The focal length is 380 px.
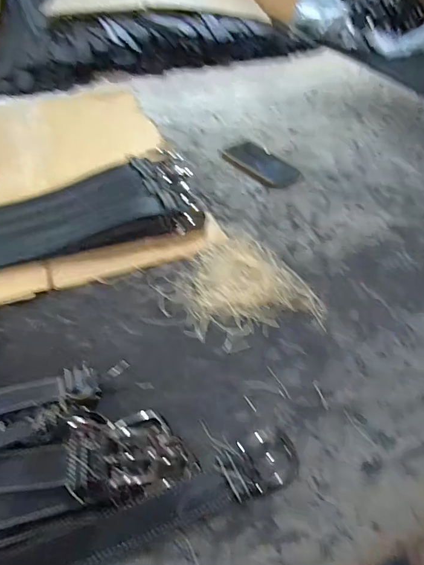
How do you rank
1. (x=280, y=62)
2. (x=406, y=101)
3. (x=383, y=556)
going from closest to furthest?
1. (x=383, y=556)
2. (x=406, y=101)
3. (x=280, y=62)

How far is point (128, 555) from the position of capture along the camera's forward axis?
317 millimetres

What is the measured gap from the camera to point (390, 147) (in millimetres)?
820

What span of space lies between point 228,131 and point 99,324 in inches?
23.10

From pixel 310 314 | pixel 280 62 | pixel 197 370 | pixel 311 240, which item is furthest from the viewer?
pixel 280 62

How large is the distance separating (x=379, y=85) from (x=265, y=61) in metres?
0.349

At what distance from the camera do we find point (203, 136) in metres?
0.855

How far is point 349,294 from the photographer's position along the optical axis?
0.530 metres

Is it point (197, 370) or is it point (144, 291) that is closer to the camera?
point (197, 370)

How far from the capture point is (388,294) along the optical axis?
1.738 ft

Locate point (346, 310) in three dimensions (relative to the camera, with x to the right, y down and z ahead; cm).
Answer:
(18.0, 3.8, 50.8)

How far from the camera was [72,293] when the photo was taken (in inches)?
20.63

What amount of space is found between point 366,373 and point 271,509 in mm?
186

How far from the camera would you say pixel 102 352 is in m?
0.453

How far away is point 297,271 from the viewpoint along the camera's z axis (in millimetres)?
559

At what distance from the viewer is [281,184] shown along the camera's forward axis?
2.364ft

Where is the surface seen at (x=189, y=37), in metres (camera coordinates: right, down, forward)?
(-0.065, -0.702, 1.114)

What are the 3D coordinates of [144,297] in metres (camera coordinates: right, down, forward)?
(-0.092, 0.020, 0.517)

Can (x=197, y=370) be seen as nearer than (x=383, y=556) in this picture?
No

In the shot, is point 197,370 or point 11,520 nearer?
point 11,520

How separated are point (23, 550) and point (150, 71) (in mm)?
1114

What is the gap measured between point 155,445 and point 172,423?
3.6cm

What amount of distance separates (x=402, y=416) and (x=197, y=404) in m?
0.219
